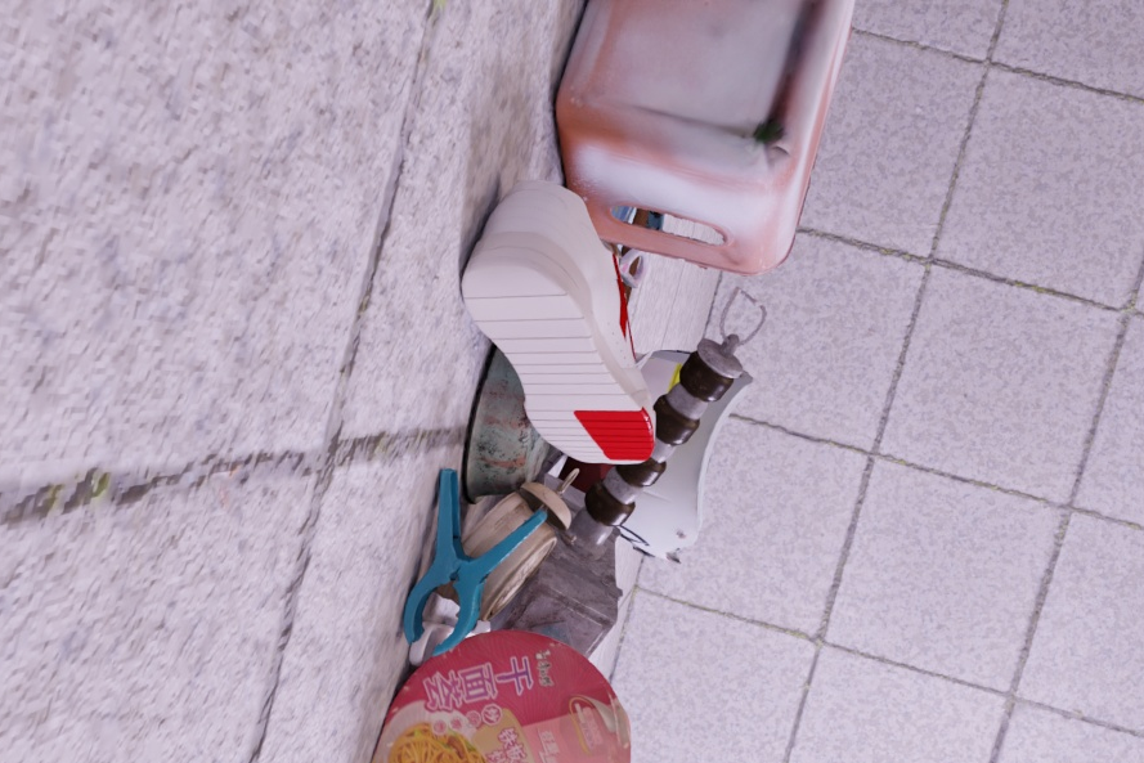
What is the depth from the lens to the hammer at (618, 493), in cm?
92.7
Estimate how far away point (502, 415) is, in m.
0.86
